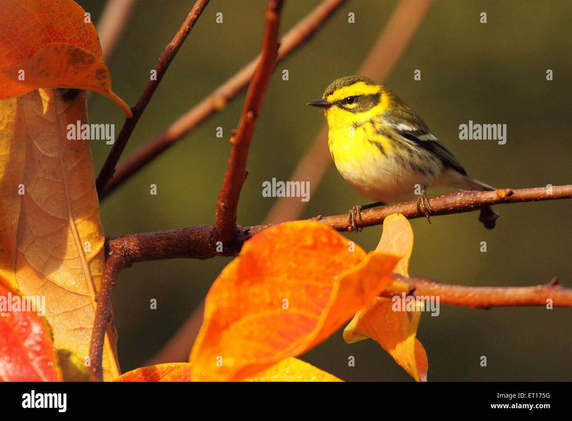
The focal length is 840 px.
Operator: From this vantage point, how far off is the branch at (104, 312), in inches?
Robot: 14.8 inches
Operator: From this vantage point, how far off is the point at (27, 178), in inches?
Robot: 16.2 inches
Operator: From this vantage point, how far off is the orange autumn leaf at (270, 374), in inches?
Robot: 14.2 inches
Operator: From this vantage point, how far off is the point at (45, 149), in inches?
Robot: 16.5 inches
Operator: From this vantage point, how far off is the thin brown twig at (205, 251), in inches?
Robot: 17.8 inches
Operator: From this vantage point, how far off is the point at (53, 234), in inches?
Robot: 16.5 inches
